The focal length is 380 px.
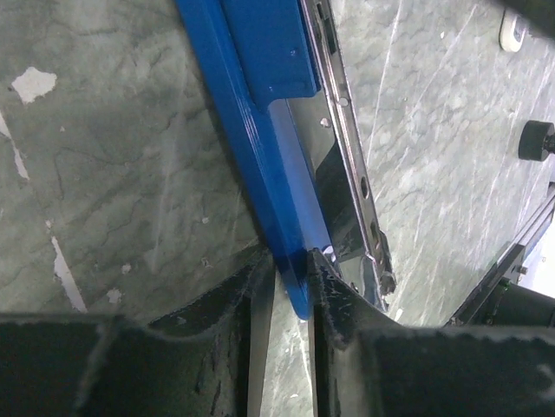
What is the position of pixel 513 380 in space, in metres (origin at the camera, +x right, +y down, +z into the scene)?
(0.020, 0.014, 0.030)

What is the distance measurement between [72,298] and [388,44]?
165mm

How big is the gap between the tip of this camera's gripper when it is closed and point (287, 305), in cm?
3.5

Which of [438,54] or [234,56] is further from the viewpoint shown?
[438,54]

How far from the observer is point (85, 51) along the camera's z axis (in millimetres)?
94

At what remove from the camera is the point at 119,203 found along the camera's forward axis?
0.108 metres

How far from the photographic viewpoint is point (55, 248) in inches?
3.96

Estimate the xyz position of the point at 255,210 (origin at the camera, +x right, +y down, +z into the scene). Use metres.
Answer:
(-0.008, 0.001, 0.135)

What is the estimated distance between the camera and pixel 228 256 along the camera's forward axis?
140 mm

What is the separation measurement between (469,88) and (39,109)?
9.96 inches

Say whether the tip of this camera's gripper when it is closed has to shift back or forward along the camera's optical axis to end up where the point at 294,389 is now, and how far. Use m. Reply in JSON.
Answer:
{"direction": "forward", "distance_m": 0.044}

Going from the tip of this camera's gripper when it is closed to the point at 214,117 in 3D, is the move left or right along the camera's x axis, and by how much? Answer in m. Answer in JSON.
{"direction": "left", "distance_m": 0.024}

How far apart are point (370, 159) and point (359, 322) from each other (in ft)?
0.414

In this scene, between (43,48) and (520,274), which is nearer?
(43,48)

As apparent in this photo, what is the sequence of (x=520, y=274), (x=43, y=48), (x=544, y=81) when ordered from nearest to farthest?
(x=43, y=48)
(x=544, y=81)
(x=520, y=274)

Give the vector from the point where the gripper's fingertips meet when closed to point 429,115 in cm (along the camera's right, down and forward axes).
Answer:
(8.7, -7.5, 7.0)

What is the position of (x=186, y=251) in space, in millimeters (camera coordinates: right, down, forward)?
(-30, 14, 127)

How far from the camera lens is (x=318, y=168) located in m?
0.130

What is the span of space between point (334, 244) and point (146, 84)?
0.274 feet

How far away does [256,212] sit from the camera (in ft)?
0.473

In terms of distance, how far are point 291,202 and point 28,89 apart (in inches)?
3.12

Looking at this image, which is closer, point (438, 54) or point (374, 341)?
point (374, 341)

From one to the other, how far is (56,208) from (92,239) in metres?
0.013

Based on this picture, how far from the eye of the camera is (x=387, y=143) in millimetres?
195

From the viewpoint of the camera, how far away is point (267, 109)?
117 mm

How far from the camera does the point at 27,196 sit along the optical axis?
0.093m

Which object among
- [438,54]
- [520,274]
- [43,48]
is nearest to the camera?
[43,48]
